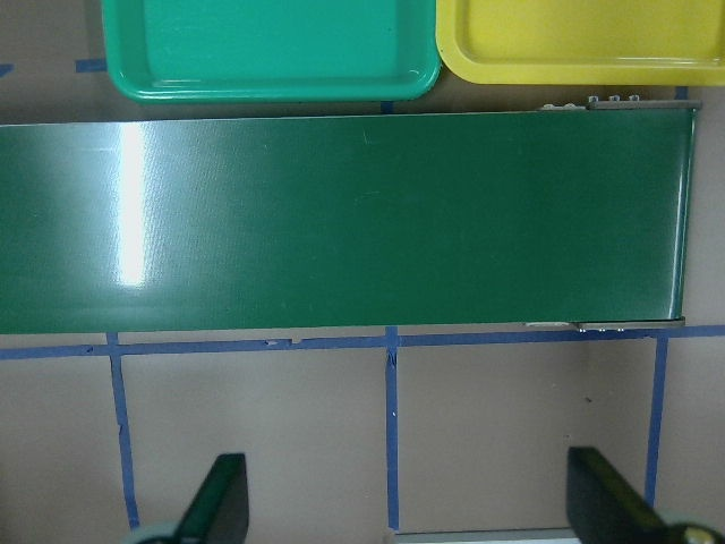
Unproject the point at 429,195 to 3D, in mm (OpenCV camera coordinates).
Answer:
(46, -54, 374)

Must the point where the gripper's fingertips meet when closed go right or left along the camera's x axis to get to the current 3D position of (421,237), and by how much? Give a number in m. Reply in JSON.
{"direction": "right", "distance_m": 0.029}

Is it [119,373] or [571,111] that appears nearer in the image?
[571,111]

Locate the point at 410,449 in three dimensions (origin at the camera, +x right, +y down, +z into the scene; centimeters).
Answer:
(4.2, 16.1, 47.8)

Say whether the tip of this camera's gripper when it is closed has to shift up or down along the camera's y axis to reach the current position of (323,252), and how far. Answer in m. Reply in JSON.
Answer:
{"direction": "up", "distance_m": 0.072}

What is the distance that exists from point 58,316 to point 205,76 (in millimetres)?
215

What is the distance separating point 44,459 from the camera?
1.583 ft

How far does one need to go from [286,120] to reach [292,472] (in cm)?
31.2

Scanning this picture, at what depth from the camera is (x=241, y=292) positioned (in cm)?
38.6

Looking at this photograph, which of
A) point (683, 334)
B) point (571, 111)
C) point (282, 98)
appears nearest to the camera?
point (571, 111)

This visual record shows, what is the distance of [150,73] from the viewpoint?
1.369ft

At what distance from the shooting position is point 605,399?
0.47 m

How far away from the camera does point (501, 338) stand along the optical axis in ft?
1.50

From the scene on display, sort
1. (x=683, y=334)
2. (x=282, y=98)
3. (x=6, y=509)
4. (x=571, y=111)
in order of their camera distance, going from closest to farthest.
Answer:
(x=571, y=111) < (x=282, y=98) < (x=683, y=334) < (x=6, y=509)

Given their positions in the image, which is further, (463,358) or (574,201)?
(463,358)

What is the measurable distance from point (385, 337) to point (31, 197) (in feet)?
0.95

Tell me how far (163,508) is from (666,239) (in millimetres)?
486

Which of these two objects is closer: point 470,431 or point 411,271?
point 411,271

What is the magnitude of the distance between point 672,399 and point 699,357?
1.73 inches

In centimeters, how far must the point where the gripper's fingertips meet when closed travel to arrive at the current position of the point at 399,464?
34.2

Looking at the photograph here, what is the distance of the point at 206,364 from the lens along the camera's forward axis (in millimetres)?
464

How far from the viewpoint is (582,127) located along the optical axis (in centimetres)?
36.4

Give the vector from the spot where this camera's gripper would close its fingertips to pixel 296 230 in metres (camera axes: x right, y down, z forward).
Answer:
(-0.061, -0.088, 0.219)

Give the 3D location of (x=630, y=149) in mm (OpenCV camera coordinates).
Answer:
(185, -86, 367)

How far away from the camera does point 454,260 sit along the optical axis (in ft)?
1.25

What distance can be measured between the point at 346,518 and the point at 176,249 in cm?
29.5

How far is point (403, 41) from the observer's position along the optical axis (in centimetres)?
41.3
